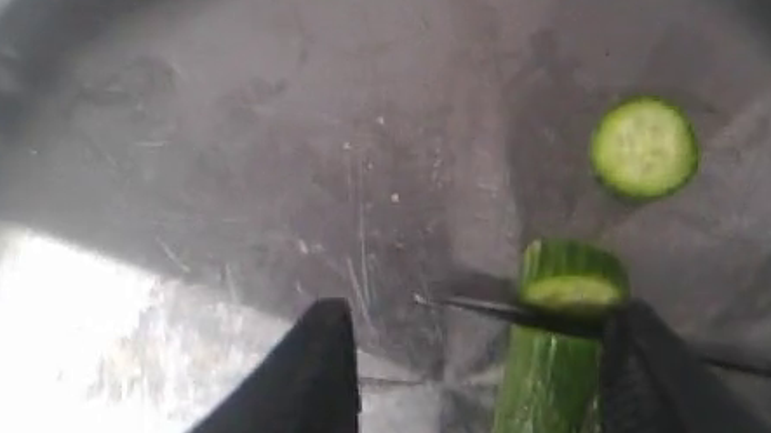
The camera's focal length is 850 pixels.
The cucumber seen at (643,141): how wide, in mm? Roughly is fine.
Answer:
24 mm
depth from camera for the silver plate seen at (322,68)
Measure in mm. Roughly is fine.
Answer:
204 mm
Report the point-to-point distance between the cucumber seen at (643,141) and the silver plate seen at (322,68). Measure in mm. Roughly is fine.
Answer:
78 mm
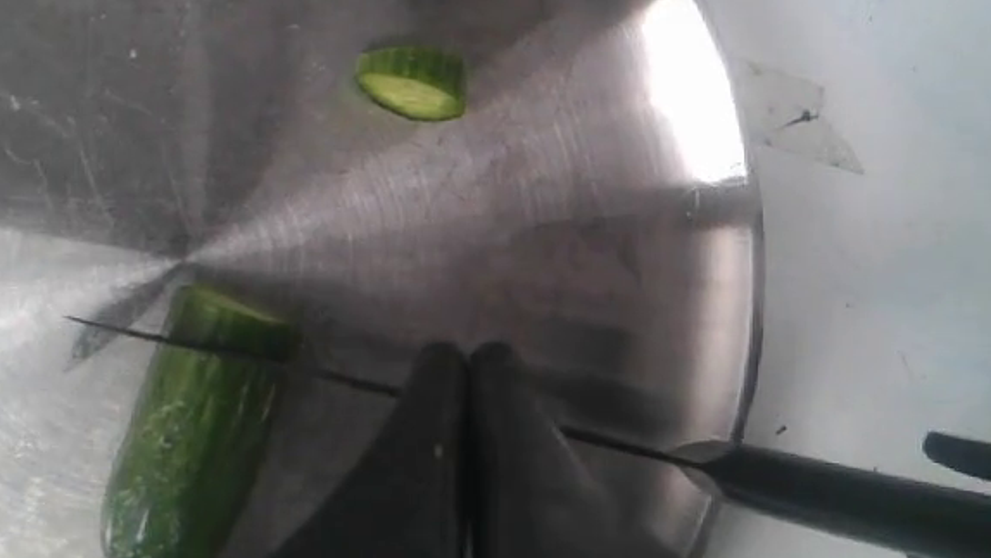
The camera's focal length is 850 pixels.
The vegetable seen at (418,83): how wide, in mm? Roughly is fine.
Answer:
23 mm
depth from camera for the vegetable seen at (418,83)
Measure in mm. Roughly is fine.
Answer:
175 mm
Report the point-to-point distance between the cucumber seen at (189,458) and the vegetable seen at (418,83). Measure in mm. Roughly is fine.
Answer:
82 mm
